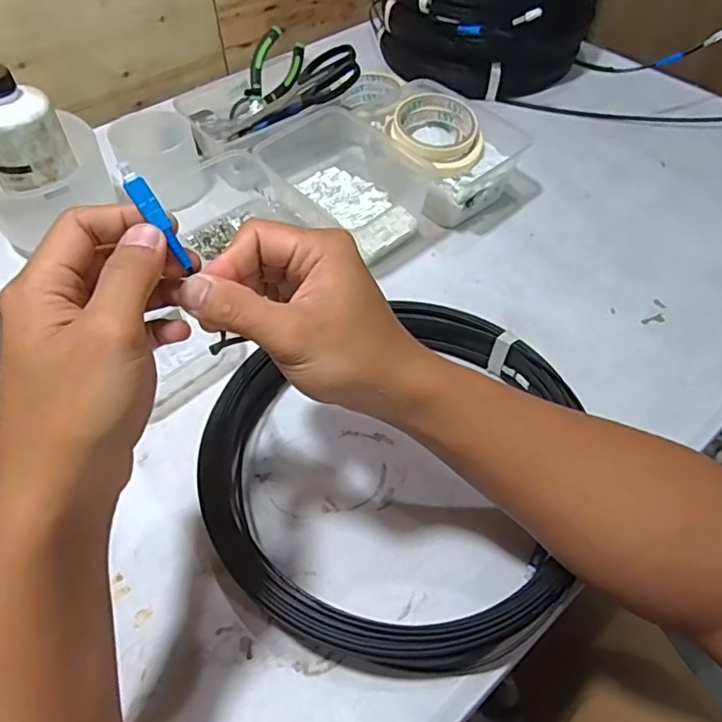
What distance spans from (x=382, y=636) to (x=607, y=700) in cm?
25.6

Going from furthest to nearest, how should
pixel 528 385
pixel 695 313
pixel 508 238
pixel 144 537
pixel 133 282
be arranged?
pixel 508 238, pixel 695 313, pixel 528 385, pixel 144 537, pixel 133 282

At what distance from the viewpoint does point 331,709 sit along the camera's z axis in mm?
338

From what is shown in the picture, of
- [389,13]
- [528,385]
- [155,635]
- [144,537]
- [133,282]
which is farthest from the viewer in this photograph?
[389,13]

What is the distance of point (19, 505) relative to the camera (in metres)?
0.212

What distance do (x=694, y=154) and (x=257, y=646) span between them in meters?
0.695

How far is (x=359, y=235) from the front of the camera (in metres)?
0.578

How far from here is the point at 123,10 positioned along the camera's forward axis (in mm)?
778

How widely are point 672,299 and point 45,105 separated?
1.945 feet

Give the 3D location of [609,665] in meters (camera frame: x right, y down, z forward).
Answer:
(0.207, 0.254, 0.471)

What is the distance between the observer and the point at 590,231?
588 mm

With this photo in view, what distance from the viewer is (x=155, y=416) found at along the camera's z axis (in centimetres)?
47.3

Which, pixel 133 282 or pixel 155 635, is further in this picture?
pixel 155 635

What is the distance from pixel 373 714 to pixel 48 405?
0.854 ft

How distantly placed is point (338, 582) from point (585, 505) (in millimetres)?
174

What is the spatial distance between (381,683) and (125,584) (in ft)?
0.607

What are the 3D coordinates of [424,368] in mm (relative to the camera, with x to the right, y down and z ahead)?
(33, 4, 295)

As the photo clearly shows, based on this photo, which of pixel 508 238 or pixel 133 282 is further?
pixel 508 238

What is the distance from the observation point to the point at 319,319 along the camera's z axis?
0.267m

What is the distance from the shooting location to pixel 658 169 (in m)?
0.658

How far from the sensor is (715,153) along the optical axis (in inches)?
26.38

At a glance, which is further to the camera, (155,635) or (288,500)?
(288,500)

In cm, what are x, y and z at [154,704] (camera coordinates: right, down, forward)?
(-12.6, 20.8, 34.3)
